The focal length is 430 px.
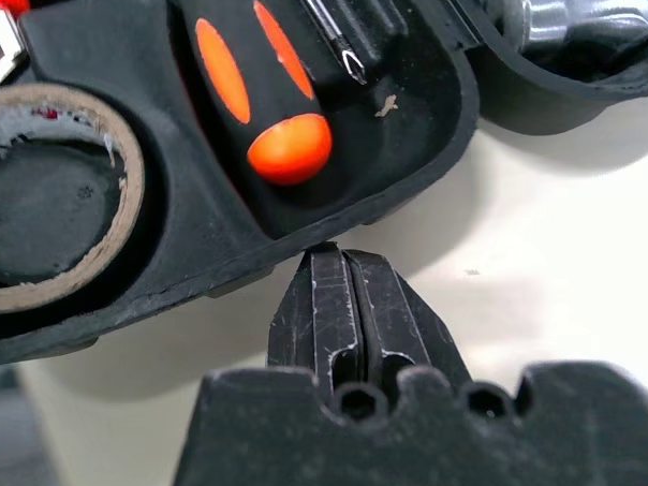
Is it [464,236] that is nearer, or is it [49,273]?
[49,273]

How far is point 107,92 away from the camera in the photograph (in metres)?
0.113

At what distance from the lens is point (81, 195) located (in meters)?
0.113

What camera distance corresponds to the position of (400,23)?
12.8cm

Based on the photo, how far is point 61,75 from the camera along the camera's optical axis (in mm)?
113

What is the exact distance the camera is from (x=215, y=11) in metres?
0.116

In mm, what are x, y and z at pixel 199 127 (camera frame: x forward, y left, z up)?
(112, 33, 31)

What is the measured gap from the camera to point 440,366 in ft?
0.206

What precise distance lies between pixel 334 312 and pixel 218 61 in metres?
0.080

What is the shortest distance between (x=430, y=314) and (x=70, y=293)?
80 mm

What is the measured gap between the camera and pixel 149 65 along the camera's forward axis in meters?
0.116

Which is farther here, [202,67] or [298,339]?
[202,67]

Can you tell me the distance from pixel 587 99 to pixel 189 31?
114 millimetres

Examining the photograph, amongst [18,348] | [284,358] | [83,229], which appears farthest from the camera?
[83,229]

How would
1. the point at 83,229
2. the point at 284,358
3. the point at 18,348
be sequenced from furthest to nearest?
the point at 83,229
the point at 18,348
the point at 284,358

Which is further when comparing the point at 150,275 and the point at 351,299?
the point at 150,275

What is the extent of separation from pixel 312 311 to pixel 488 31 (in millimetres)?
108

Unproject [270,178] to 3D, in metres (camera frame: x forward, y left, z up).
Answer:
(0.118, 0.015, 0.018)

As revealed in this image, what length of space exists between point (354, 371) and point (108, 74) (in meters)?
0.104

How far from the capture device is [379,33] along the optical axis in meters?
0.129

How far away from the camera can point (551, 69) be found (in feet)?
0.448

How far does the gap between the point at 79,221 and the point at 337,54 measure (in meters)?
0.088

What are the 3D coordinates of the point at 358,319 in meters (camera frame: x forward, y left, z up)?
(0.072, -0.006, -0.013)
